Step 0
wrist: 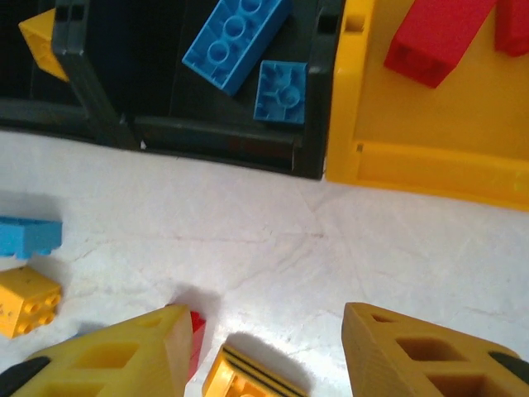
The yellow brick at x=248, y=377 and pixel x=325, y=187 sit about 12.3 centimeters from each other.
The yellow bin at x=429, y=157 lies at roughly 14.2 centimeters from the camera.
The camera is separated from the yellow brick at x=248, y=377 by 19.3 centimeters.
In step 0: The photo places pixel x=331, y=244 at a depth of 19.8 centimeters.
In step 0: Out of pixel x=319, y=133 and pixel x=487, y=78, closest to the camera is pixel x=319, y=133.
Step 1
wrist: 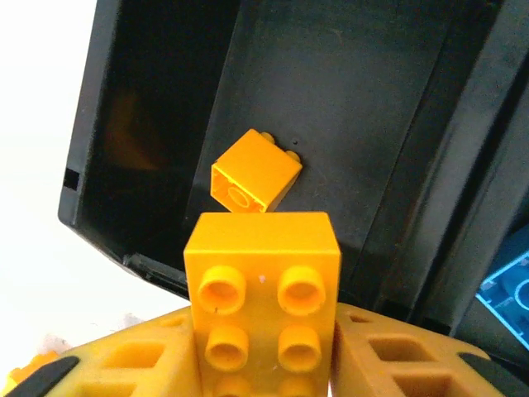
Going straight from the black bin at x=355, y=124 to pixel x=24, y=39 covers 22.1 centimeters.
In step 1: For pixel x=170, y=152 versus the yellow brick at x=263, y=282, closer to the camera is the yellow brick at x=263, y=282.
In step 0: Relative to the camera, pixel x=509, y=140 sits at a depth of 17.1 centimeters.
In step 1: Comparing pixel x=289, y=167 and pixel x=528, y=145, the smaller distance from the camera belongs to pixel x=528, y=145.
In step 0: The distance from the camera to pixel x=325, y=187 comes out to 19.8 centimeters.
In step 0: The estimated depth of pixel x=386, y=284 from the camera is 19.1 centimeters.
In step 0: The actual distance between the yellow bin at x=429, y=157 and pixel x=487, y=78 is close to 7.3 centimeters.
